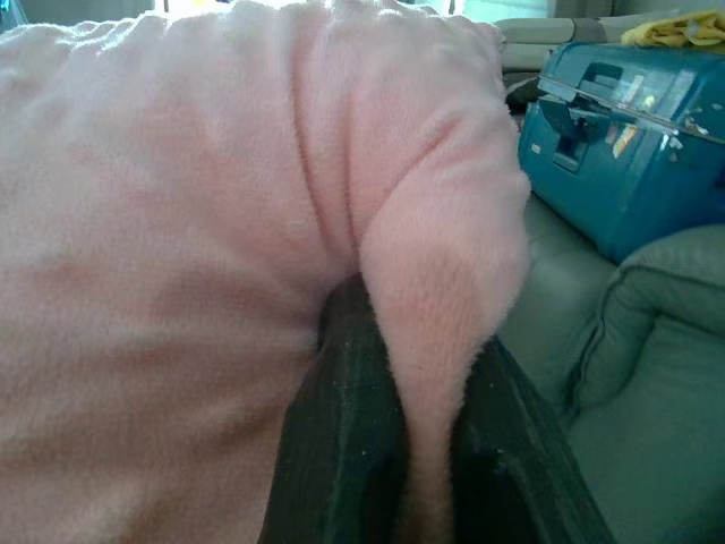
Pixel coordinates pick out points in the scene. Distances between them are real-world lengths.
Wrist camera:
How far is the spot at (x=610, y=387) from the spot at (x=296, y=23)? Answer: ~23 inches
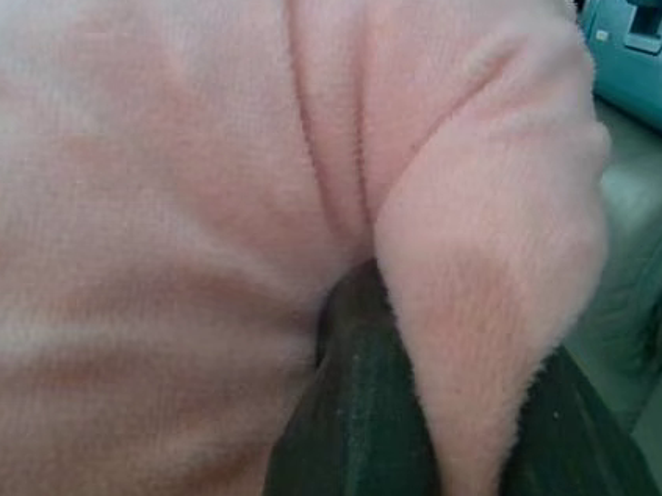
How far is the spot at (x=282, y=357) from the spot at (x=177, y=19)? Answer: ~2 inches
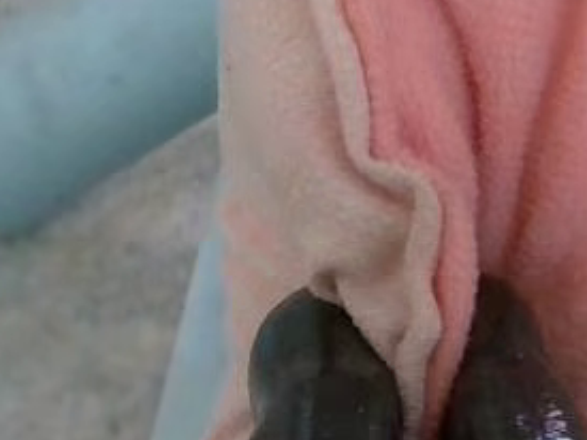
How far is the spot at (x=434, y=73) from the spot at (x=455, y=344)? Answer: ~1 inch
